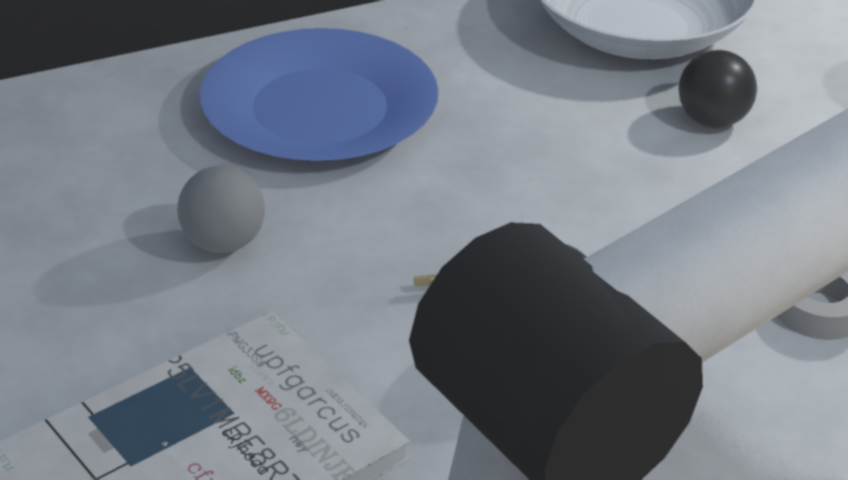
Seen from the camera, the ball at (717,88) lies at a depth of 1129 millimetres.
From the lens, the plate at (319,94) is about 1183 millimetres away.
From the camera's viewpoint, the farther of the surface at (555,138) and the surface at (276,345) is the surface at (555,138).
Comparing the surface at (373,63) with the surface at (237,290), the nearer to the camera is the surface at (237,290).
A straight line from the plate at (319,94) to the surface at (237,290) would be 224 millimetres long.
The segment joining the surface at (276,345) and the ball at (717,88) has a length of 385 millimetres.
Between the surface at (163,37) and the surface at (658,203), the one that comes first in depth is the surface at (658,203).
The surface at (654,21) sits 1276 millimetres from the camera.
